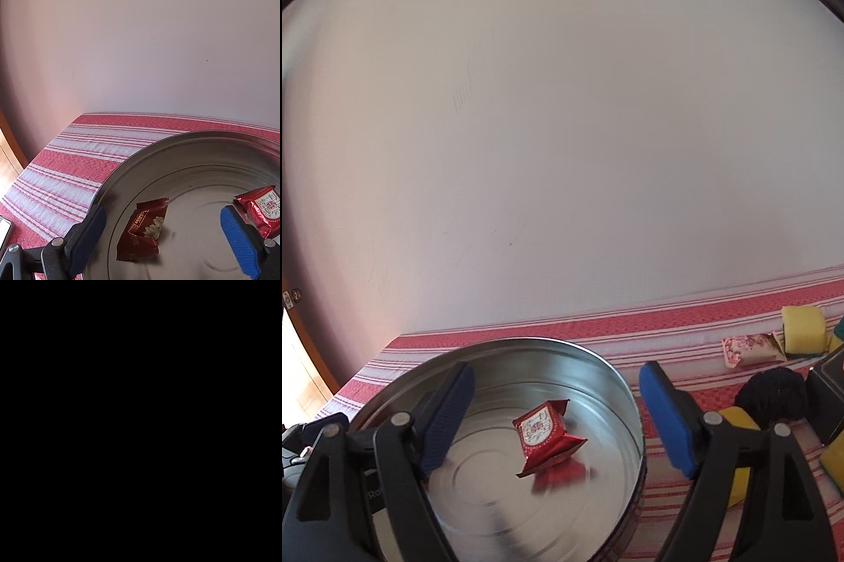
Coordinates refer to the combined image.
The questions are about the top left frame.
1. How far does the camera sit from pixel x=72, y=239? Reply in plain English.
The depth of pixel x=72, y=239 is 7.2 cm.
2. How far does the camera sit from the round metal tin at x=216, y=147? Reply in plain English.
The depth of the round metal tin at x=216, y=147 is 22.6 cm.
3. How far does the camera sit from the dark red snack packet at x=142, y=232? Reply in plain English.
The depth of the dark red snack packet at x=142, y=232 is 14.8 cm.
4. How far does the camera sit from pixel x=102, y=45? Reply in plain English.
The depth of pixel x=102, y=45 is 38.0 cm.
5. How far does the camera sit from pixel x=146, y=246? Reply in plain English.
The depth of pixel x=146, y=246 is 14.0 cm.
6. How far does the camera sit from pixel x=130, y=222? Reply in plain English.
The depth of pixel x=130, y=222 is 16.0 cm.
